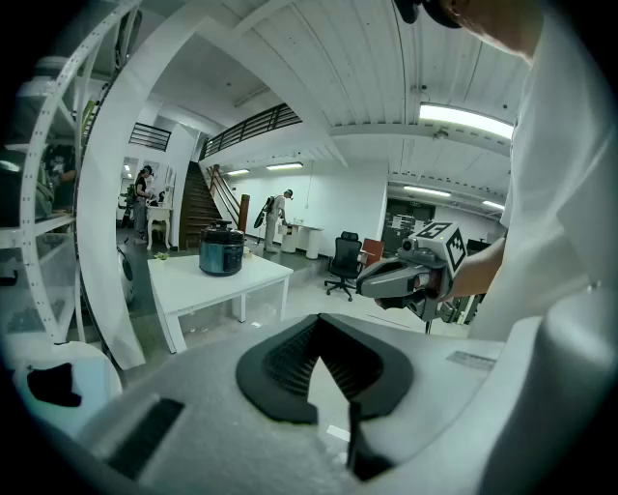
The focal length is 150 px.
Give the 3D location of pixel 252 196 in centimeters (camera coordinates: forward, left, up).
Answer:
(486.7, 220.7, 175.0)

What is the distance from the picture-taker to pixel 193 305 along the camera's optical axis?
0.442m

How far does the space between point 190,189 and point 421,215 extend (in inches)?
268.32

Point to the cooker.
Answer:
[221,250]

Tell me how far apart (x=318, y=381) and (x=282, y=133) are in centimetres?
403.4

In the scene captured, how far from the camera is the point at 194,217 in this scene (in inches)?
115.69

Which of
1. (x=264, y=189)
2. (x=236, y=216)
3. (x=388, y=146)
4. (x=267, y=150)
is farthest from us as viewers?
(x=264, y=189)

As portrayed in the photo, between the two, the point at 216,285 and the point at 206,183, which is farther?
the point at 206,183

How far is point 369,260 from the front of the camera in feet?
10.241

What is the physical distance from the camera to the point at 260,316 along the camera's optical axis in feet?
4.997

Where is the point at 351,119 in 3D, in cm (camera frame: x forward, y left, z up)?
(185.3, -60.2, 200.3)

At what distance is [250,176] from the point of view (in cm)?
488.9

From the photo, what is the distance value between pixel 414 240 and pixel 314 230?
3.214m

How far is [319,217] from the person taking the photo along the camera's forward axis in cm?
380.9

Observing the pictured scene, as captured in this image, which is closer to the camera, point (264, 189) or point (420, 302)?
point (420, 302)

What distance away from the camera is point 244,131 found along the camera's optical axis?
346.1cm

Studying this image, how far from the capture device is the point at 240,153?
3.465 metres

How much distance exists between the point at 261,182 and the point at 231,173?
123.5 centimetres
